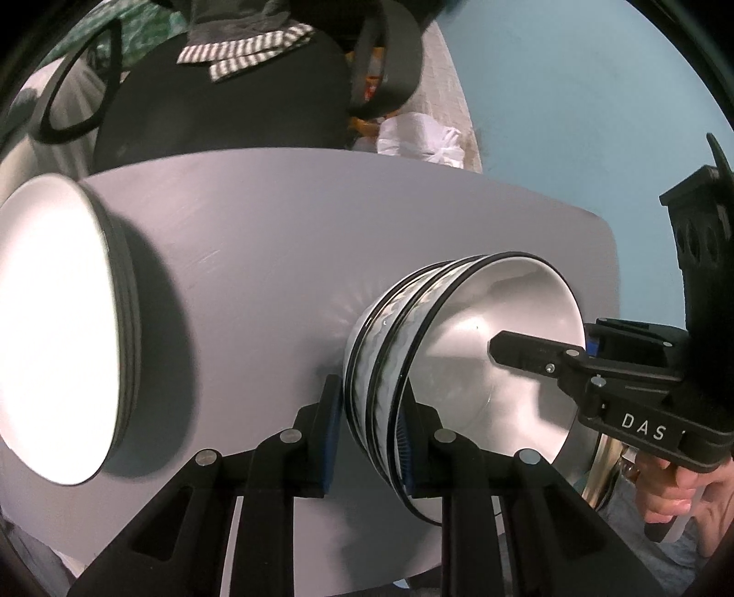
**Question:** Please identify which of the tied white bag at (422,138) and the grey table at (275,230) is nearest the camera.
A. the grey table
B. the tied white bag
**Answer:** A.

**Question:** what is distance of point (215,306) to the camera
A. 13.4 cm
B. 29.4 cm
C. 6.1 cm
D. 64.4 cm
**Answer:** A.

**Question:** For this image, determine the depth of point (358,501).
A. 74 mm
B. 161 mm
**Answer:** B.

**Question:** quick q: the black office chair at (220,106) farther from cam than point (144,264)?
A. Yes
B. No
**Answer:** A.

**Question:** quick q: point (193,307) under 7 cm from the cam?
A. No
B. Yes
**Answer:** A.

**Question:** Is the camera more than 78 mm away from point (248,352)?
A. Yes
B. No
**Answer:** A.

